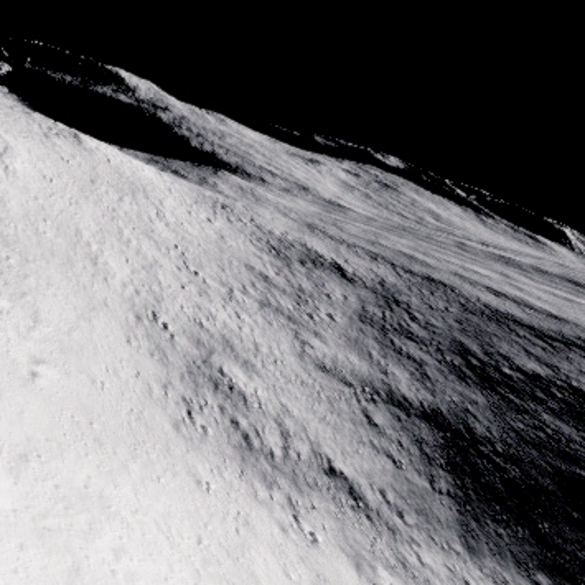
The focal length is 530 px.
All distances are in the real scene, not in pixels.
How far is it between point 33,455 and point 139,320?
632 inches

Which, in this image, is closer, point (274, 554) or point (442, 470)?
point (274, 554)

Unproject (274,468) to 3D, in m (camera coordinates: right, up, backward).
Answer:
(-0.83, -9.66, -30.45)

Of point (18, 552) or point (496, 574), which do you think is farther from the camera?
point (496, 574)

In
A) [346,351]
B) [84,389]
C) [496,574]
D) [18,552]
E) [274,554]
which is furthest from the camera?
[346,351]

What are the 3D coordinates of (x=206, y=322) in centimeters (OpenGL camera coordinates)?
(-616, -207, -4020)

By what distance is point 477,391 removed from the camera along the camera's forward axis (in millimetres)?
50927

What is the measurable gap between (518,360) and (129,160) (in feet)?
170

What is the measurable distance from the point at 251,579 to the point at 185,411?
1093 cm

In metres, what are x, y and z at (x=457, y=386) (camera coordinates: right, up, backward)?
(16.06, -8.92, -50.58)

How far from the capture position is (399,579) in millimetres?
27567

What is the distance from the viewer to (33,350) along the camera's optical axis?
84.2 feet

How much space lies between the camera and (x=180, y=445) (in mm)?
27318

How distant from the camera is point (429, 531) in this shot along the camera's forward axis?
3261cm

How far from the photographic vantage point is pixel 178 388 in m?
31.6

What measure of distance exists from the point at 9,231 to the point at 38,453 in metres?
18.0

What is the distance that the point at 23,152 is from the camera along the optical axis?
140 feet

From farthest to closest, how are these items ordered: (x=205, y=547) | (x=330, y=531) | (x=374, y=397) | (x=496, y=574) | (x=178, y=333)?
(x=374, y=397) > (x=178, y=333) > (x=496, y=574) > (x=330, y=531) > (x=205, y=547)

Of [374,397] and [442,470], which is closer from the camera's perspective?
[442,470]

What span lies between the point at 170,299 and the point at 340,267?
119 ft

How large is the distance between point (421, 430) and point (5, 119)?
43.5m

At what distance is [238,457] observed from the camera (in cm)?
2956

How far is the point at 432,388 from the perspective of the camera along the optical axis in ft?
160
